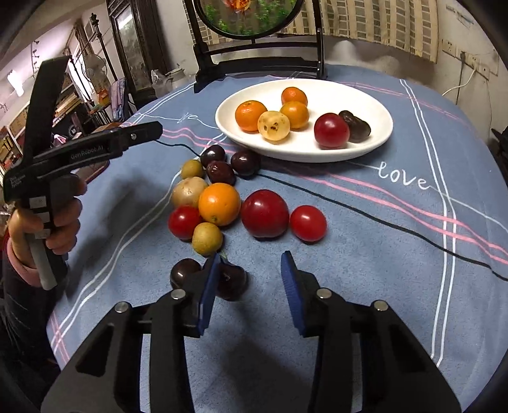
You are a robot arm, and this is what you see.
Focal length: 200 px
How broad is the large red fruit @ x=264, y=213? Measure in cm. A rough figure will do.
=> 4 centimetres
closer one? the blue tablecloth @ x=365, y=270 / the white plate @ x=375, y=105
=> the blue tablecloth
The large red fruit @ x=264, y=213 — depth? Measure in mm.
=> 144 millimetres
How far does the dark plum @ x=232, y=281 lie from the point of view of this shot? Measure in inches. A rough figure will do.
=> 5 inches
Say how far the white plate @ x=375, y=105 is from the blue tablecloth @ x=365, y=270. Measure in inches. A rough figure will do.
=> 10 inches
